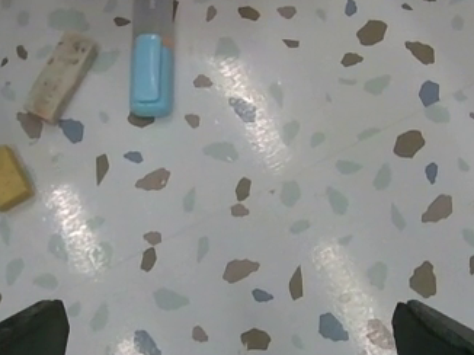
Question: If the camera rolled a half turn around its lens axis, which side of the image would the yellow eraser @ <3, 178> be on, left or right?
Answer: right

Question: Scanning this image left to right, as in English, would you reach the yellow eraser @ <3, 178> after or before the centre?
Answer: before

